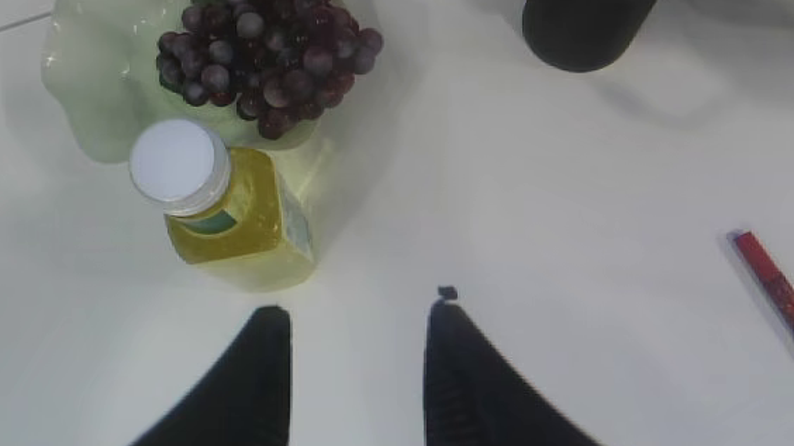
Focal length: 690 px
gripper axis vs the grape at (266, 47): inside 3 cm?
1) No 2) Yes
Answer: 1) No
gripper axis vs the bottle at (224, 210): inside 4.2 cm?
1) No 2) Yes
Answer: 1) No
Along the approach direction, how far is the grape at (266, 47) past the fingertips?
1) 36.1 cm 2) 70.8 cm
Answer: 1) 36.1 cm
What is the remaining forward travel for the fingers to reach the bottle at (224, 210)?
1) 19.6 cm 2) 39.3 cm 3) 9.8 cm 4) 78.8 cm
Answer: 1) 19.6 cm
